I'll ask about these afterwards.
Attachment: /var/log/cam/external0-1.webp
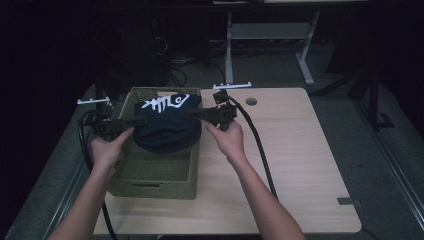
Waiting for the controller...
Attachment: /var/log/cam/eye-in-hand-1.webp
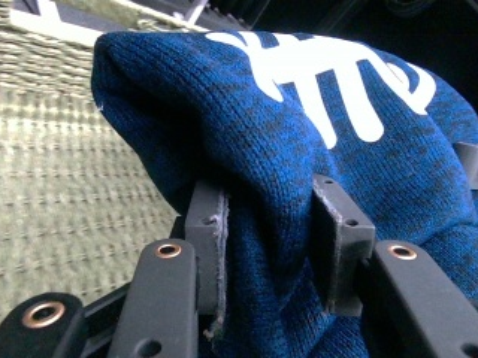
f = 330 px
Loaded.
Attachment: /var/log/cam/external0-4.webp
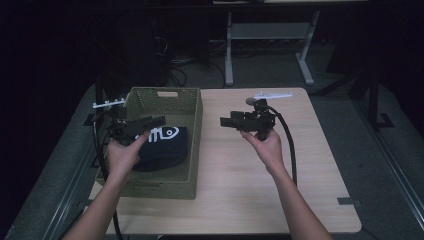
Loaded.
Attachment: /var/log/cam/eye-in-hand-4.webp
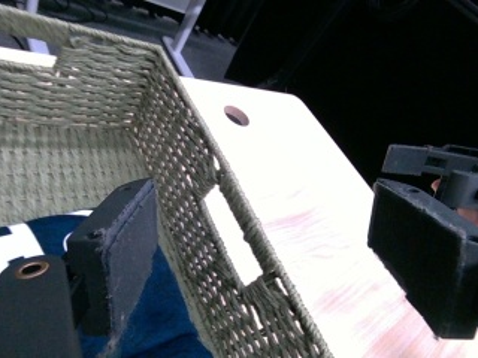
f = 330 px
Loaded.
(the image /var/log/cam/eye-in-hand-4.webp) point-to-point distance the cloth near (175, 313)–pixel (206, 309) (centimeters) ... 6.2
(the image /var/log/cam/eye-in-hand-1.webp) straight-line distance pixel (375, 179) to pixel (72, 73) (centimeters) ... 28.1
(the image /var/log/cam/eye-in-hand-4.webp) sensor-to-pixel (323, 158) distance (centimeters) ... 61.6
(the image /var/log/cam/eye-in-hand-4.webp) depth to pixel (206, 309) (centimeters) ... 28.3
